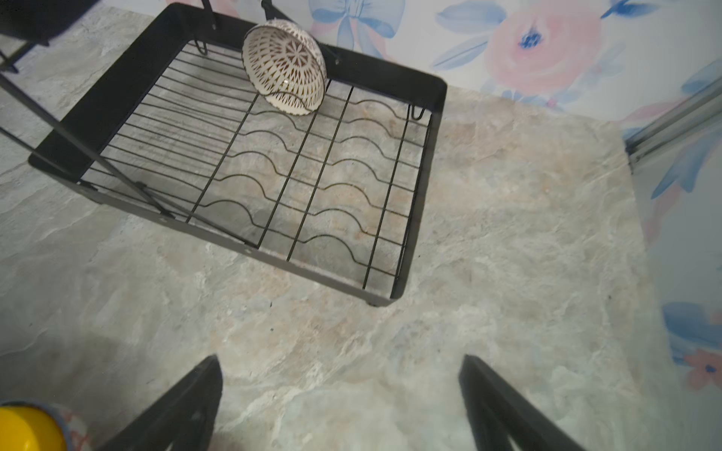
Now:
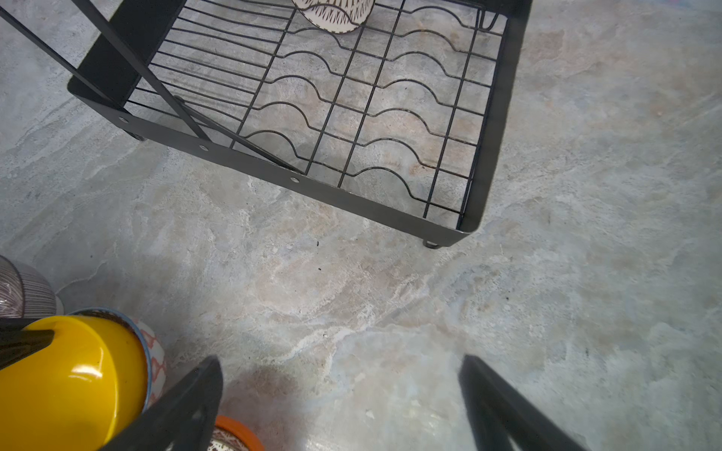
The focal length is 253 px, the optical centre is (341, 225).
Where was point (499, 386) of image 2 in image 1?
on the gripper
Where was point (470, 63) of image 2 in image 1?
[403, 147]
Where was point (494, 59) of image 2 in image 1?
[421, 145]
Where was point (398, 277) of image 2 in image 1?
[344, 335]
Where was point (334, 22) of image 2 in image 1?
[292, 106]
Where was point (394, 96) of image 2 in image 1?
[341, 171]
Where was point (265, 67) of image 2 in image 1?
[228, 142]
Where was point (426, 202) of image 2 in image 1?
[367, 266]
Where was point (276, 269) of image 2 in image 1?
[229, 331]
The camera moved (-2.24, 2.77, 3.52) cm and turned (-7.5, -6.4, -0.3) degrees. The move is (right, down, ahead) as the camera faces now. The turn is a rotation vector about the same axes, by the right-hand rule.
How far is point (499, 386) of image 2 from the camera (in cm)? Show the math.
Same point in image 1: it moves with the camera, so can't triangulate
Depth by eye: about 7.6 cm
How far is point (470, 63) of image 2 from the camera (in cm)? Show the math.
Same point in image 1: (403, 147)
Lens distortion: small, but non-square pixels can throw off triangulation
Depth by eye: about 29.4 cm
